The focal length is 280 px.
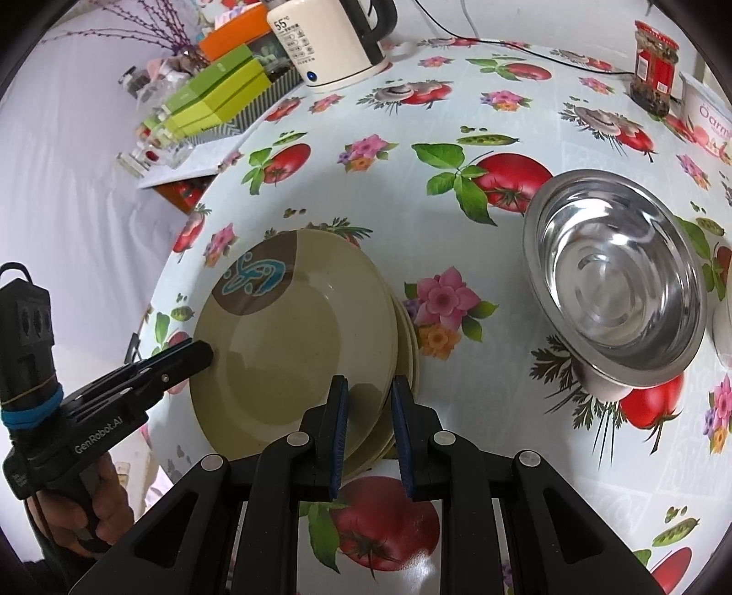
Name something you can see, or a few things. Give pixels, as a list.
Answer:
- steel bowl (613, 284)
- red-lidded jar (654, 68)
- yoghurt tub (713, 119)

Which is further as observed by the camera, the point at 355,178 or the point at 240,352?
the point at 355,178

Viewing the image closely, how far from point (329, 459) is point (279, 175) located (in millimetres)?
296

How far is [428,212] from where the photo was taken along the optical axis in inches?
7.50

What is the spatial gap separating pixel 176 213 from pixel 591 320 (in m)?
1.240

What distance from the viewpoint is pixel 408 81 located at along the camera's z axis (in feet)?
0.911

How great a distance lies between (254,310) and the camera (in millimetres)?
174

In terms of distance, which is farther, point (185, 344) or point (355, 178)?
point (355, 178)

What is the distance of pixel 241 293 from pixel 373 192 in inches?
5.14

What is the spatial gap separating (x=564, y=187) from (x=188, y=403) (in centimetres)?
33.3

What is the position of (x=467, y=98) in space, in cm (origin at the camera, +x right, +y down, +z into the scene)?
(11.2, -23.4, 22.8)

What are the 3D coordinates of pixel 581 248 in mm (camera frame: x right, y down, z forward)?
(141, -41, 140)

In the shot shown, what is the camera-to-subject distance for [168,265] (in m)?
0.310

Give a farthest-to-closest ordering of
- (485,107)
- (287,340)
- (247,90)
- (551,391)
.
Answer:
(247,90) → (485,107) → (287,340) → (551,391)

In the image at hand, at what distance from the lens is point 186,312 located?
25.8cm

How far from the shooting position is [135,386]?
110 millimetres

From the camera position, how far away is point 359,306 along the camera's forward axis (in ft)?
0.456

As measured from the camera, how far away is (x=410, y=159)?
217 millimetres
